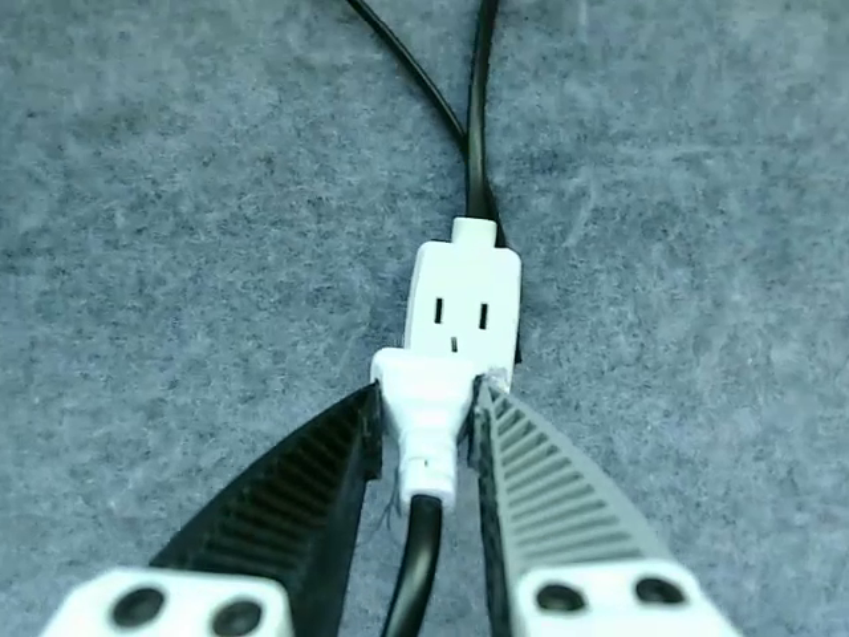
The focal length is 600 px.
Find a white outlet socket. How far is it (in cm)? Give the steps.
Location: (462, 301)
Edges: (409, 293), (519, 305)
Size in pixels = sqrt((519 - 409)**2 + (305 - 293)**2) = 111 px
Actual size ~ 2.7 cm
Depth = focal length * actual size / size in pixels = 600 * 2.7 / 111 = 14.6 cm
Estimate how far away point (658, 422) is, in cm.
18.4
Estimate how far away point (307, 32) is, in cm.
16.8
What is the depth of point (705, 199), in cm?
17.6
